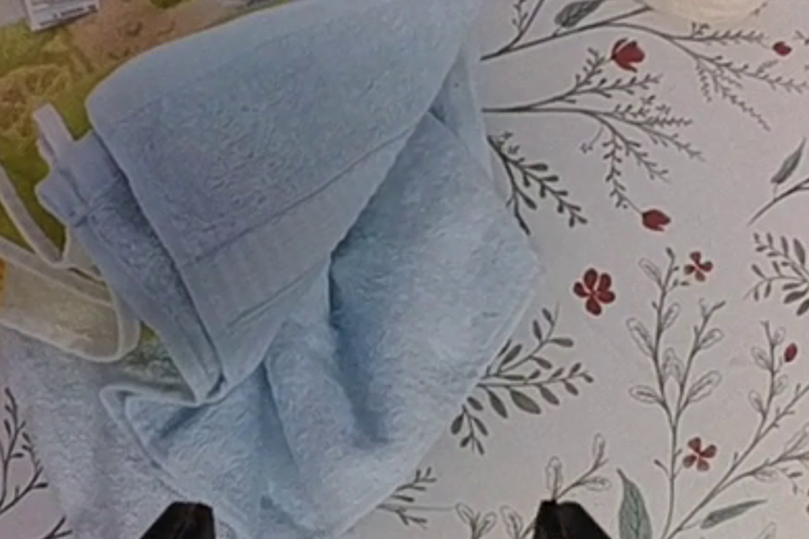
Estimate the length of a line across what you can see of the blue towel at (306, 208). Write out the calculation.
Actual span ≈ 14.6 cm
Endpoints: (222, 27), (421, 455)
Span in pixels = √((421 − 222)² + (455 − 27)²) = 472 px
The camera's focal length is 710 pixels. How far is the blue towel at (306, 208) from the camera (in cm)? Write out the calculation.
Distance from the camera = focal length × actual span / span in pixels = 710 × 14.6 / 472 = 22.0 cm
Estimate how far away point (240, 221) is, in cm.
19.6
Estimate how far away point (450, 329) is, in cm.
23.8
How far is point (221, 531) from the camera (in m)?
0.23
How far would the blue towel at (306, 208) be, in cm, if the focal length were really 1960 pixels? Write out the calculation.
Distance from the camera = focal length × actual span / span in pixels = 1960 × 14.6 / 472 = 60.6 cm
